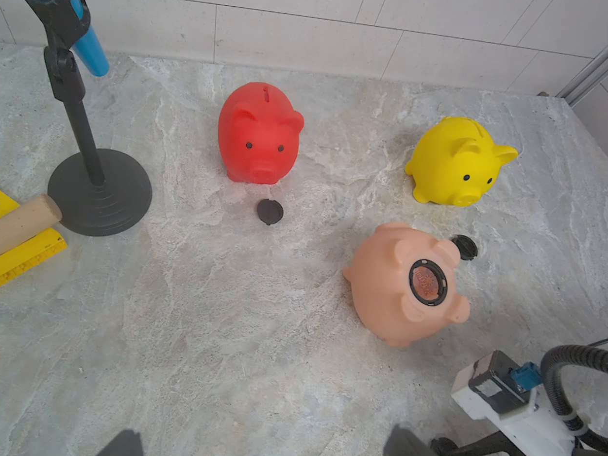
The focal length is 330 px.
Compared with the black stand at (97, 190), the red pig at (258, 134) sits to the right in the photo.
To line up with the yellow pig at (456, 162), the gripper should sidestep right.
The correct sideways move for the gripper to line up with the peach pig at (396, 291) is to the right.
